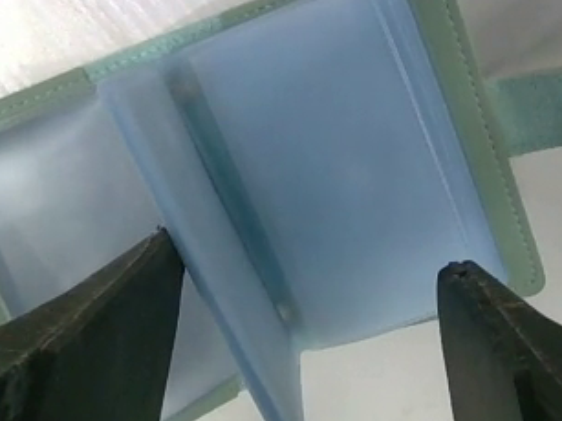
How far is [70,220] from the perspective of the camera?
205 millimetres

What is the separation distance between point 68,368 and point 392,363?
0.152 metres

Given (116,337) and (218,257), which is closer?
(116,337)

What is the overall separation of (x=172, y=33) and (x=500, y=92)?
0.295 ft

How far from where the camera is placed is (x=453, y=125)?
7.22 inches

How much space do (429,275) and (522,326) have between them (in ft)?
0.315

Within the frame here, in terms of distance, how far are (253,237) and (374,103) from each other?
1.96 inches

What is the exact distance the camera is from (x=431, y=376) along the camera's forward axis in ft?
0.776

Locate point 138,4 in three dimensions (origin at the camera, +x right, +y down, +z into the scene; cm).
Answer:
(-3.9, -5.6, 19.6)

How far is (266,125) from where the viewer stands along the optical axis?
18.8 centimetres

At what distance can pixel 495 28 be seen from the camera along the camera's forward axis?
0.212 m

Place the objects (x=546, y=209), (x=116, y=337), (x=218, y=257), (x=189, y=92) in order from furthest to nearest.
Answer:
(x=546, y=209) > (x=189, y=92) > (x=218, y=257) > (x=116, y=337)

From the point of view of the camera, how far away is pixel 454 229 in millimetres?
190

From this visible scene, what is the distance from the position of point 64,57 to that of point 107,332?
4.18 inches

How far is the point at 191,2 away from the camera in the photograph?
0.198m

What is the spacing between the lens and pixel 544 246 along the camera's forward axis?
0.760 ft

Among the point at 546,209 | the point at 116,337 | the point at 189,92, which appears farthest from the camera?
the point at 546,209

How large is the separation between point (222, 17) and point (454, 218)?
0.277ft

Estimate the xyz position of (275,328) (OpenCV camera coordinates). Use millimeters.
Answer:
(-1, 32, 195)

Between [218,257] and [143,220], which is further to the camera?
[143,220]

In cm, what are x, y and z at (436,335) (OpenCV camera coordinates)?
(5.1, 4.1, 23.3)

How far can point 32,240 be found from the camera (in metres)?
0.205

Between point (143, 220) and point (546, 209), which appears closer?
point (143, 220)
